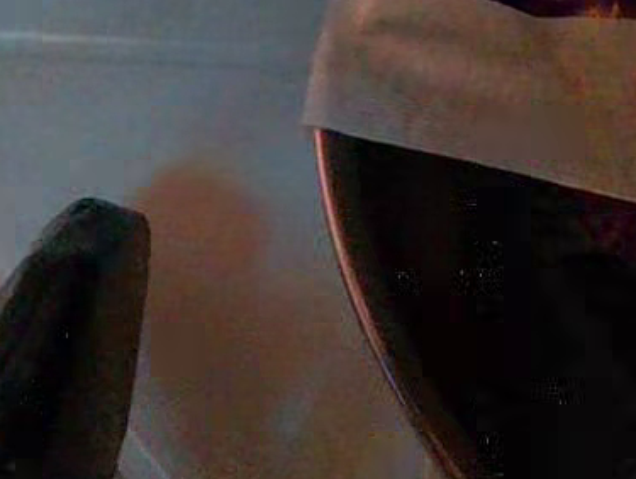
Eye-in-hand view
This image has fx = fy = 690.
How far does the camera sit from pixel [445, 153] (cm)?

10.3 centimeters

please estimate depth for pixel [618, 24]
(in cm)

13.0 centimeters

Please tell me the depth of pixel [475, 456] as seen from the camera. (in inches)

3.1 inches

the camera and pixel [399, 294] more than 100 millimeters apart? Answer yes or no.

no

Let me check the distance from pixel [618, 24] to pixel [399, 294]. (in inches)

3.1 inches

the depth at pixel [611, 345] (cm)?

7.0 centimeters

